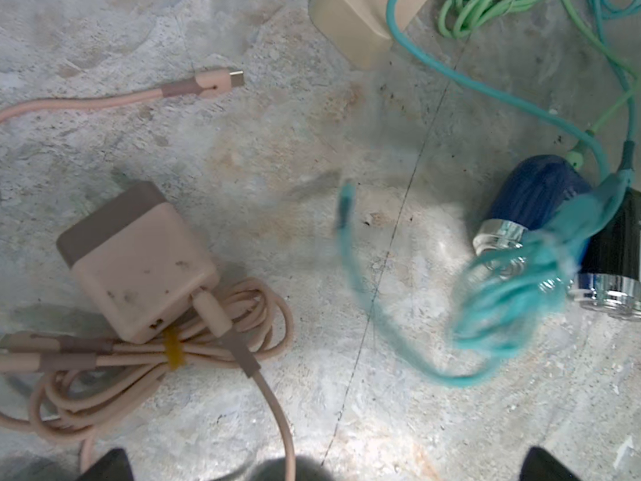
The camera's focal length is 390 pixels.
Prompt: Horizontally speaking, is the black shaver between the pink charger and the right edge of the image?
Response: Yes.

Prompt: Where would the pink charger land, bottom or top, once the image is given a quarter-turn clockwise?
Response: Top.

Prompt: To touch the pink charger, would the camera have to travel farther than the black shaver is from it?
Response: No.

Prompt: First claim: the black shaver is closer to the camera than the pink charger. Second claim: the pink charger is closer to the camera than the black shaver. Which should be accepted, the second claim or the first claim?
Response: The second claim.

Prompt: Leave the rightmost of the two items and take the other. Which one gets taken, the black shaver or the cream power strip?
Response: The cream power strip.

